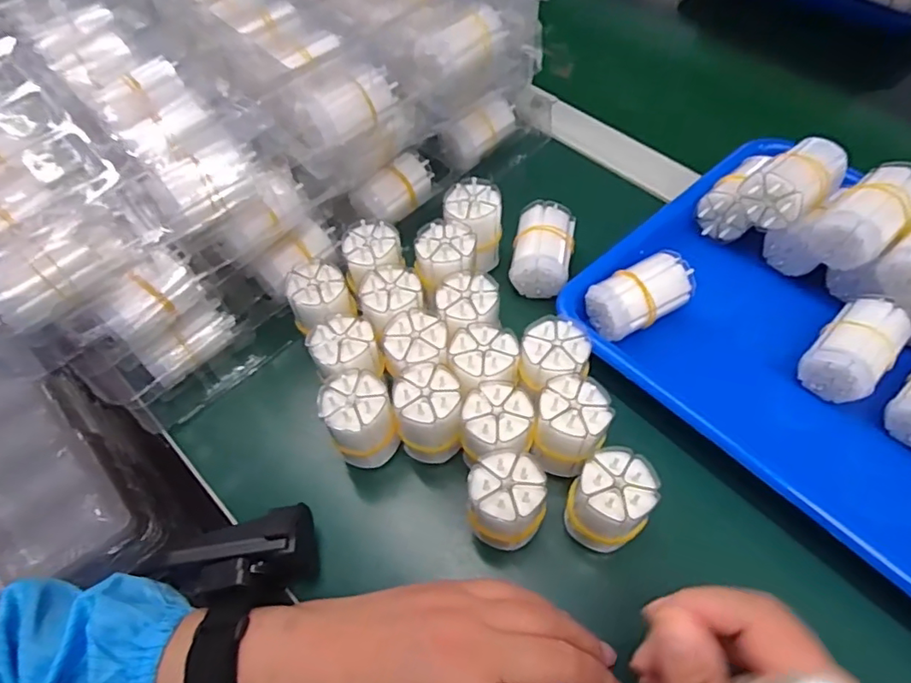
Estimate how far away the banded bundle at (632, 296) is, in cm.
36.7
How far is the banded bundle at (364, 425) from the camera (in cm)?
33.9
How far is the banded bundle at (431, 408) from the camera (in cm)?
33.5
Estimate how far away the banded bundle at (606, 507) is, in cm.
30.2
